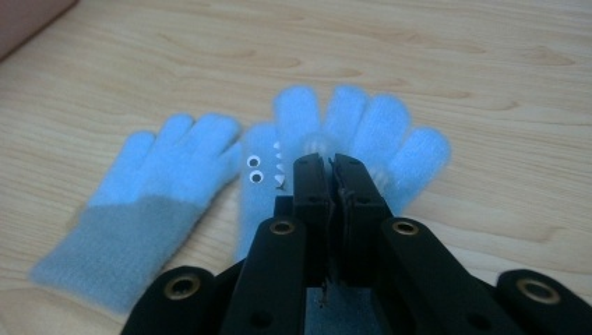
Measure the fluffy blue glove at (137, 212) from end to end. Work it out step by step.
Real size ~ 12.6 cm
Opposite edges: (74, 293), (214, 115)
Size in the image = sqrt((214 - 74)**2 + (293 - 115)**2) = 226 px
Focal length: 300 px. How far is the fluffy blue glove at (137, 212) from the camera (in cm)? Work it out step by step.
Depth = focal length * real size / size in the image = 300 * 12.6 / 226 = 16.7 cm
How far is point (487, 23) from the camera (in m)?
0.278
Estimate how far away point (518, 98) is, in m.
0.225
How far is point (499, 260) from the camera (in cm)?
16.1
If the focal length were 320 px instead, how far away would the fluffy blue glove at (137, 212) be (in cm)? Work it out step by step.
Depth = focal length * real size / size in the image = 320 * 12.6 / 226 = 17.8 cm
